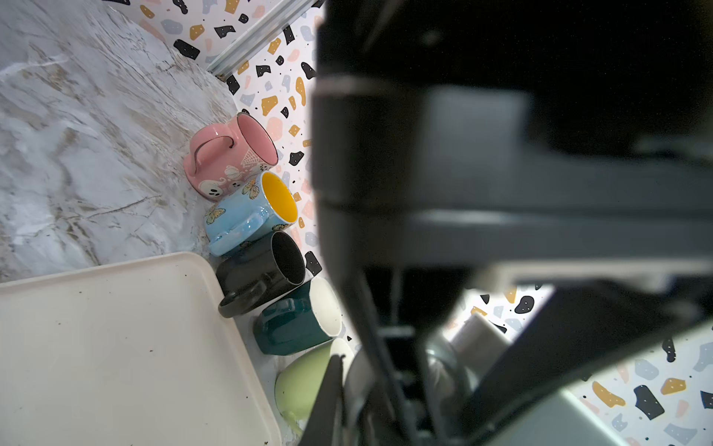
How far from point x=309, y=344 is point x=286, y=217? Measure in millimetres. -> About 177 mm apart.
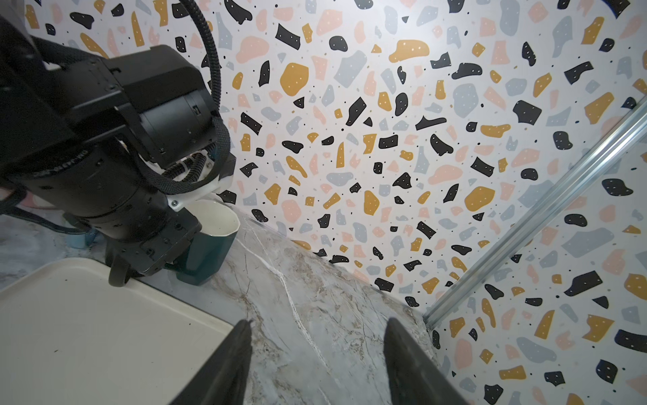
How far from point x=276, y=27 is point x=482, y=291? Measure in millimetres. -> About 757 mm apart.
